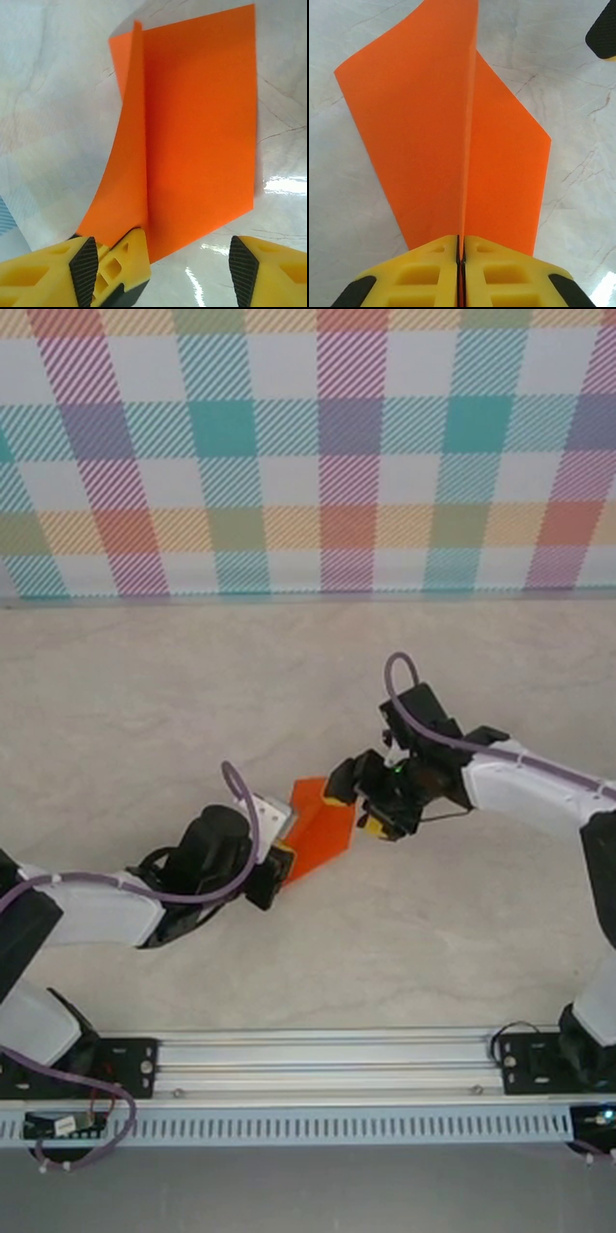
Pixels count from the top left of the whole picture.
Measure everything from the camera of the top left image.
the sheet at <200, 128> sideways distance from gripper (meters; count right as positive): +0.02
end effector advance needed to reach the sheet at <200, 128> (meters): 0.06
